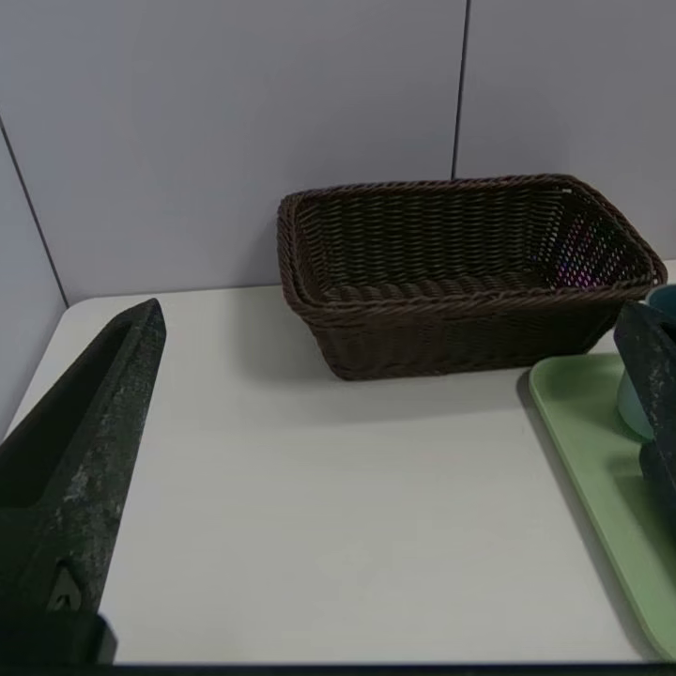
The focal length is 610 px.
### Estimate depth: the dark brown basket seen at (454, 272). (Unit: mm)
The dark brown basket seen at (454, 272) sits about 621 mm away.

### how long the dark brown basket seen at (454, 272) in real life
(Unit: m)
Roughly 0.295 m at its longest.

